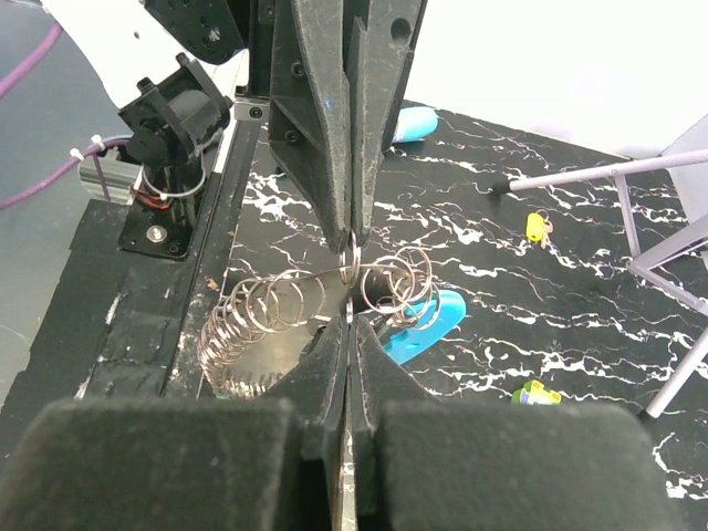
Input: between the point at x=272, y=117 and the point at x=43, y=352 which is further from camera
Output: point at x=43, y=352
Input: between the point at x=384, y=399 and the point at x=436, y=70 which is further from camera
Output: point at x=436, y=70
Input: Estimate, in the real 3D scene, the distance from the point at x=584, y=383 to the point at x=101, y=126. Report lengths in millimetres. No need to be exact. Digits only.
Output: 651
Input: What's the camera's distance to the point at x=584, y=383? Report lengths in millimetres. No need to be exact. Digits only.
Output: 514
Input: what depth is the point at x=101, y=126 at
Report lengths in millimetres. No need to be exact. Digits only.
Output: 510
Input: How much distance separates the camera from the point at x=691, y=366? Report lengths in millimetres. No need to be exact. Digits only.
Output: 458
